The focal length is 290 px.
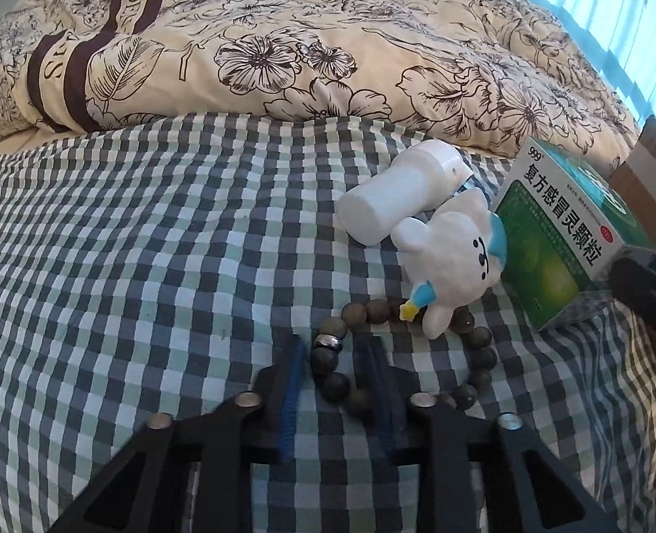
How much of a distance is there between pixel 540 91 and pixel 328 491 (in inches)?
16.50

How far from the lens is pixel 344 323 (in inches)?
4.99

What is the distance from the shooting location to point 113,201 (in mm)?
162

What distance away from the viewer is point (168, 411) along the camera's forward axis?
94 mm

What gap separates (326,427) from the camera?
100mm

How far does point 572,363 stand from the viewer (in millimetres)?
110

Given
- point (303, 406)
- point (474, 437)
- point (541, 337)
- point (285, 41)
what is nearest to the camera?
point (474, 437)

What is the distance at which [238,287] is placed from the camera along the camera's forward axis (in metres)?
0.13

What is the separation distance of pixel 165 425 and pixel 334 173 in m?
0.17

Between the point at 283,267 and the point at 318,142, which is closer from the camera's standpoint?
the point at 283,267

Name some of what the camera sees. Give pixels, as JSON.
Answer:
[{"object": "bead bracelet", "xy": [330, 343]}]

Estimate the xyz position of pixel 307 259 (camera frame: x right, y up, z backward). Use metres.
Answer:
(-0.010, 0.003, -0.149)

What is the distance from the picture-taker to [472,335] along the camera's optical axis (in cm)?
13.1

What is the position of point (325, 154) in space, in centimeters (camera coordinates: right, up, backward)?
(-0.2, 8.3, -20.8)

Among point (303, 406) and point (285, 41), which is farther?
point (285, 41)

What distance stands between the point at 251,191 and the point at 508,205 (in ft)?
0.53

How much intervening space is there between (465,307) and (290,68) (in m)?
0.21

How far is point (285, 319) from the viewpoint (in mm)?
128
